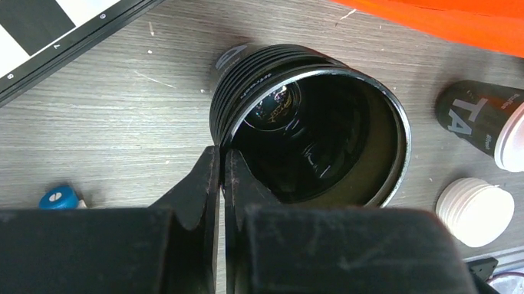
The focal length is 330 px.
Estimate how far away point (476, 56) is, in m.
0.399
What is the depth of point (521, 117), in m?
0.313
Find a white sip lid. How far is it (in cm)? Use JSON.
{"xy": [523, 145], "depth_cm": 31.3}
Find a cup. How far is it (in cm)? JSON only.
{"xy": [495, 115], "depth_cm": 33.2}
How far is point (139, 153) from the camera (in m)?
0.289
